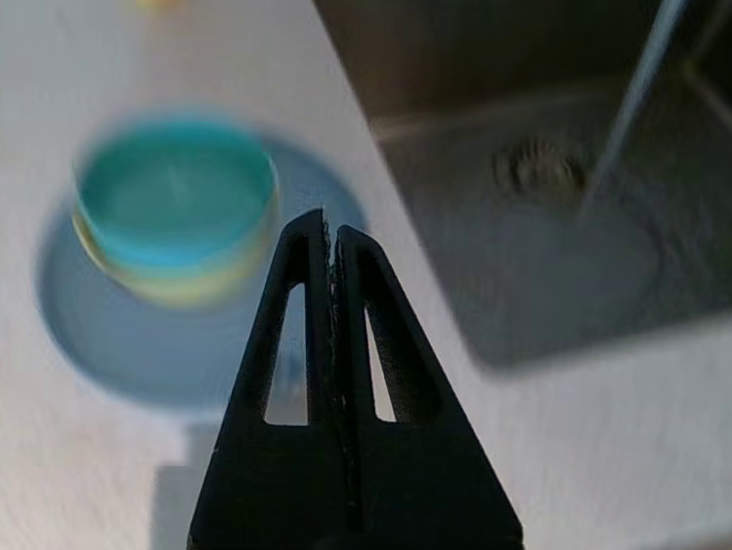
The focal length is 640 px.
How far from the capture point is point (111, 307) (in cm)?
35.0

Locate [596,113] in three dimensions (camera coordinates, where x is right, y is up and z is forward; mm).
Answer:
(270, 194, 804)

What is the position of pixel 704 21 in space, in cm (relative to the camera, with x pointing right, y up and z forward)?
(38.3, 29.2, 79.0)

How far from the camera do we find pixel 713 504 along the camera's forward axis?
34.9 centimetres

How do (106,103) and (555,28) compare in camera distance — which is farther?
(555,28)

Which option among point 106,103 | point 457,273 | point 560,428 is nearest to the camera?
point 560,428

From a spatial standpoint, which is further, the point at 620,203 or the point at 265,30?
the point at 620,203

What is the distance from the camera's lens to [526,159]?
0.757 meters

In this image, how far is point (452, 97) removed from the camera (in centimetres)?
75.9

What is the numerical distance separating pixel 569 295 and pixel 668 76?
35.8cm

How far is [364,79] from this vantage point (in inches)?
27.24

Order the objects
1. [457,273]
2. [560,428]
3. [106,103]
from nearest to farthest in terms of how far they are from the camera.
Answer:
[560,428] < [106,103] < [457,273]

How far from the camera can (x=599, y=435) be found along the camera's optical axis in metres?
0.360

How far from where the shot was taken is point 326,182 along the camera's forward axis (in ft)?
1.322

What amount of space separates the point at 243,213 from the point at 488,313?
1.216 ft

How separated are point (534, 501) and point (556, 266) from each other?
0.385 meters

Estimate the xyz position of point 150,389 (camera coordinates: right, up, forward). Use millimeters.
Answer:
(-116, -61, 330)

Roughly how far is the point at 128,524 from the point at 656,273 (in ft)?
1.897

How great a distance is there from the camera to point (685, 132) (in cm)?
79.4

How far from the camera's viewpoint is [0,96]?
437 mm

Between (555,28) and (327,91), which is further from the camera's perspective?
(555,28)

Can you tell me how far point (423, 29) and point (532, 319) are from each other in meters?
0.314

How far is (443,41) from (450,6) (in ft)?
0.136
